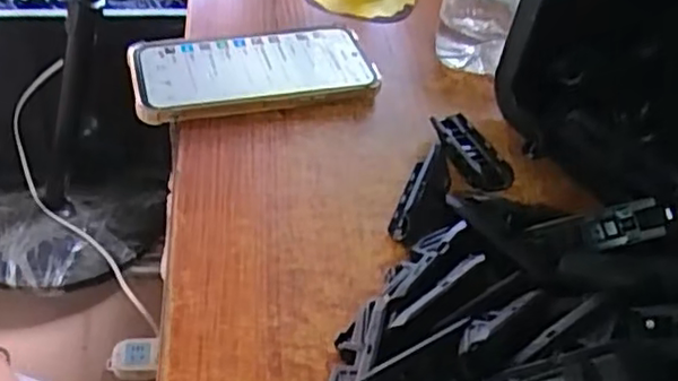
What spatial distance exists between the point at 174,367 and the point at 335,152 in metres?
0.184

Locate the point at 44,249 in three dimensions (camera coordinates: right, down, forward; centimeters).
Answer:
(-43.5, 8.8, 98.6)

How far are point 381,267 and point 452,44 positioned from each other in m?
0.222

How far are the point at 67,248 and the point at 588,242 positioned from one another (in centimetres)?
81.0

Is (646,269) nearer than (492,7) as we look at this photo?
Yes

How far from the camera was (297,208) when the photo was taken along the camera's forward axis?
0.412 metres

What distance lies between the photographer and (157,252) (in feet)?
3.497

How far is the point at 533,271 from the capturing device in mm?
377

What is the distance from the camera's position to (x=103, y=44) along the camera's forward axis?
967mm

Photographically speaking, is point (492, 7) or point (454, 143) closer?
point (454, 143)

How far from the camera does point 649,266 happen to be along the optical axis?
0.373m

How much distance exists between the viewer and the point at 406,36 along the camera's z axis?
0.561 metres

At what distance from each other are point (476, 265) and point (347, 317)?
0.232ft

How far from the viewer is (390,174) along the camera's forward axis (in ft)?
1.436

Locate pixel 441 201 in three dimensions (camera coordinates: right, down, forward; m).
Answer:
(0.056, 0.006, 0.408)

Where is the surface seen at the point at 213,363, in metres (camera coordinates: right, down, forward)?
(-0.061, 0.082, 0.330)

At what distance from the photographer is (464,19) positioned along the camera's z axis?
53.5 centimetres

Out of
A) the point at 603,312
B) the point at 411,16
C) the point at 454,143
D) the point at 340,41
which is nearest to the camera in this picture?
the point at 603,312

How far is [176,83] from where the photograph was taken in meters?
0.461

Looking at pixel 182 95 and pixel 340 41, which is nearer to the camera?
pixel 182 95

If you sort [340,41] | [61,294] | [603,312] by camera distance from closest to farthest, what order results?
[603,312] < [340,41] < [61,294]

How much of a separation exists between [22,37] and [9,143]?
0.225 m
